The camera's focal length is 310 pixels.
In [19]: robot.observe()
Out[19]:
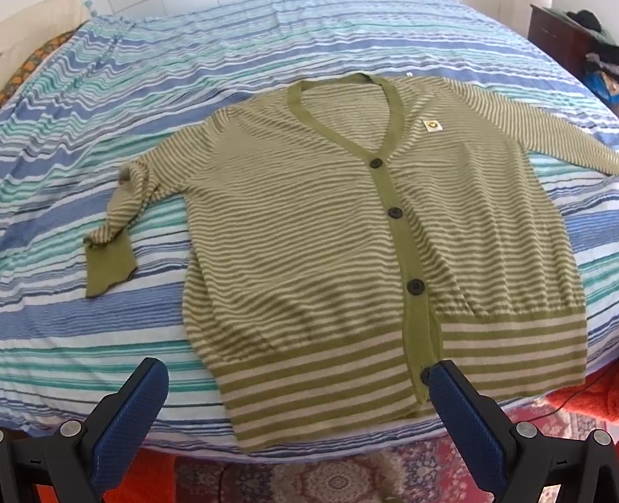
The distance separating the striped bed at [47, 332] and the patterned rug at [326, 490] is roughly 596 mm.
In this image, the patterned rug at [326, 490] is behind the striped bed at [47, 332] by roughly 251 mm.
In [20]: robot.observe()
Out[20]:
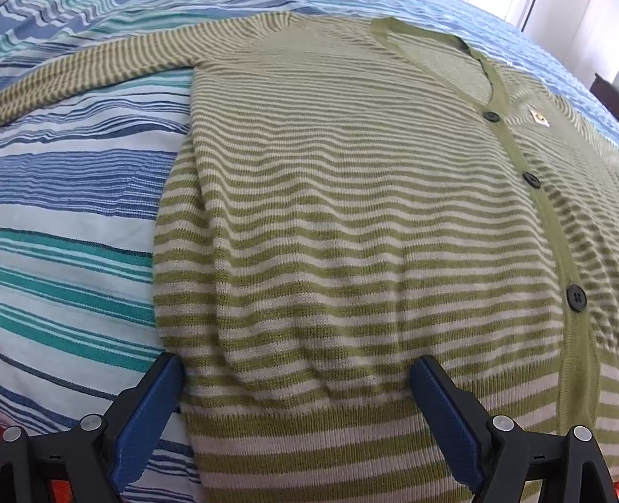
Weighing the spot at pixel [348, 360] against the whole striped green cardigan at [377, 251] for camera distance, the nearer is the spot at pixel [348, 360].
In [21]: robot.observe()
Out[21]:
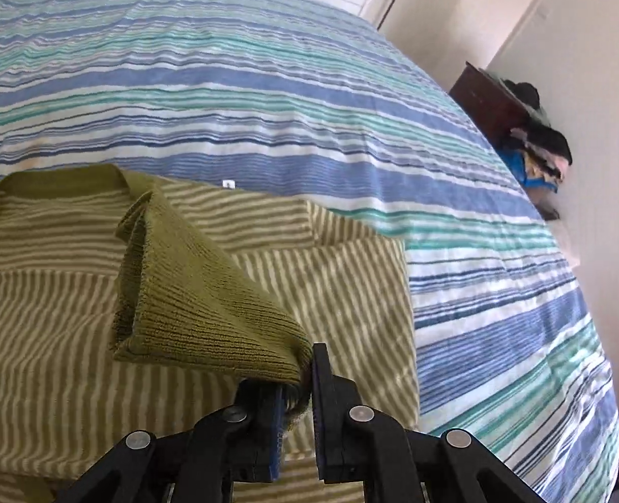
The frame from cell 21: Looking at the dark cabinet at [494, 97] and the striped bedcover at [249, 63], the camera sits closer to the striped bedcover.
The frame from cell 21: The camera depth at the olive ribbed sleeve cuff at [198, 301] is 88 mm.
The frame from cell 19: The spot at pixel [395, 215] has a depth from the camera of 302 mm.
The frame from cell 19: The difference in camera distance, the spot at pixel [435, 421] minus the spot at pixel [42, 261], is -126 mm.
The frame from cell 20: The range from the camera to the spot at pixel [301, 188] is 129 mm.
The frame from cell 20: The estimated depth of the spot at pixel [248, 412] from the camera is 86 mm.
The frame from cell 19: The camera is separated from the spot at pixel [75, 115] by 561 mm.
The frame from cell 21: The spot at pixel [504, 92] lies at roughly 1245 mm from the camera.
